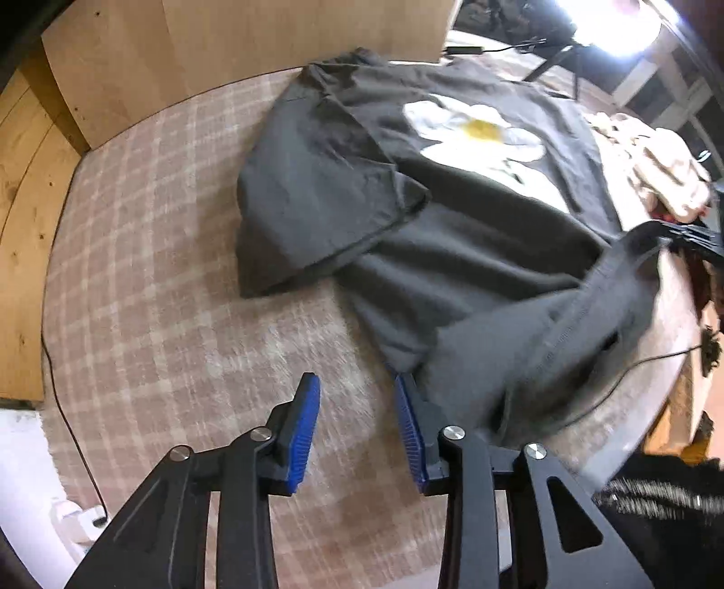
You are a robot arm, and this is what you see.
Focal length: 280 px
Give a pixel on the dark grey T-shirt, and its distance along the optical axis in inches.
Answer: (452,217), 8.6 inches
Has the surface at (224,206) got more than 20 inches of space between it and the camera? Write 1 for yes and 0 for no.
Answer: 0
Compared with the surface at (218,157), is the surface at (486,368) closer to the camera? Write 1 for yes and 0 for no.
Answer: 1
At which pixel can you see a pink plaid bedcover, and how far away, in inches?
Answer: (158,271), 7.1 inches
